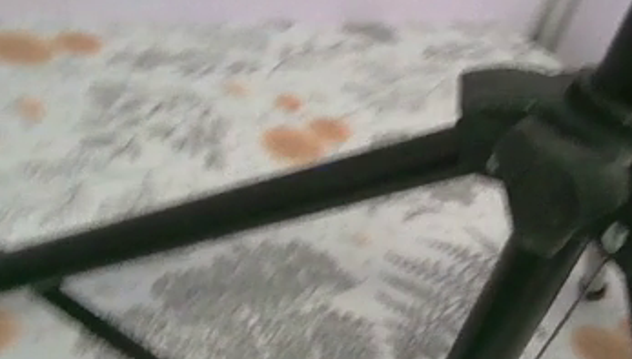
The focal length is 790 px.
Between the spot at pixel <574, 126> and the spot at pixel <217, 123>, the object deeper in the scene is the spot at pixel <217, 123>.
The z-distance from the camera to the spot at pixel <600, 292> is 48.8 cm.
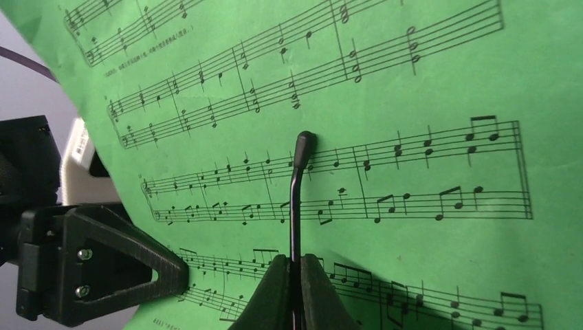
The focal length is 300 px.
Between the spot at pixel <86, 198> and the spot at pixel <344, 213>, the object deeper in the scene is the spot at pixel <86, 198>.
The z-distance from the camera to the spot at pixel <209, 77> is 11.1 cm.
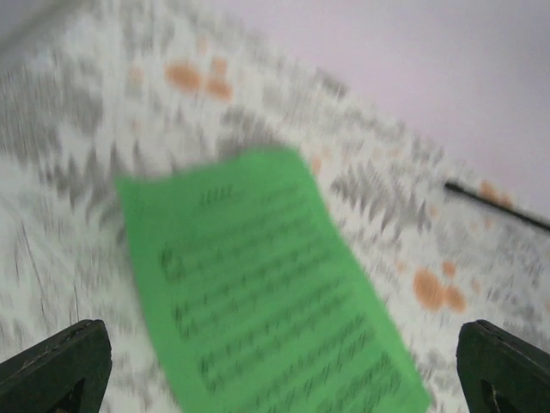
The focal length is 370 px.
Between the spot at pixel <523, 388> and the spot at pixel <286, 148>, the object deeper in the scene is the spot at pixel <286, 148>.
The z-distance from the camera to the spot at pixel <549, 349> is 46.8 cm.
